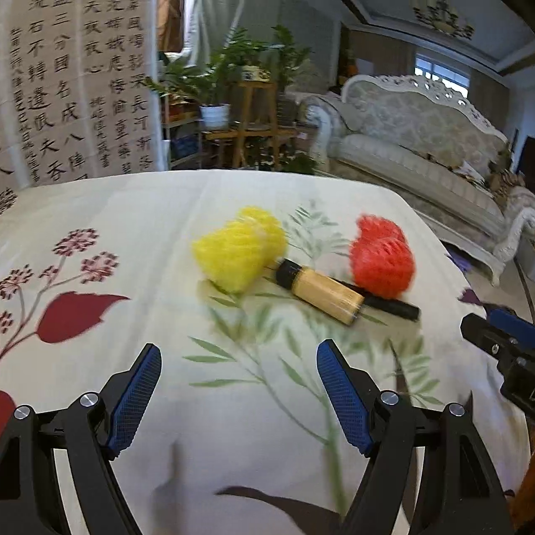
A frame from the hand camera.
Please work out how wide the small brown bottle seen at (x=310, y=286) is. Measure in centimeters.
~2.3 centimeters.
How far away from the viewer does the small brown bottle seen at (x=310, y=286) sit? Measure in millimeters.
~182 millimeters.
